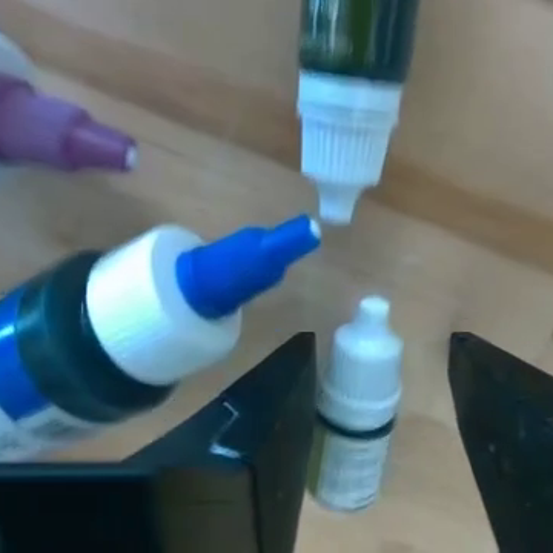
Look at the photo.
Q1. Which would a vertical shutter slit moving right-to-left across the frame expose last, the little white-capped bottle seen at [352, 401] or the blue-tipped bottle seen at [57, 361]?
A) the blue-tipped bottle
B) the little white-capped bottle
A1. A

Q2. Reading the picture like a line of English text, which of the blue-tipped bottle seen at [57, 361] or the little white-capped bottle seen at [352, 401] would you reach last?
A) the blue-tipped bottle
B) the little white-capped bottle
A2. B

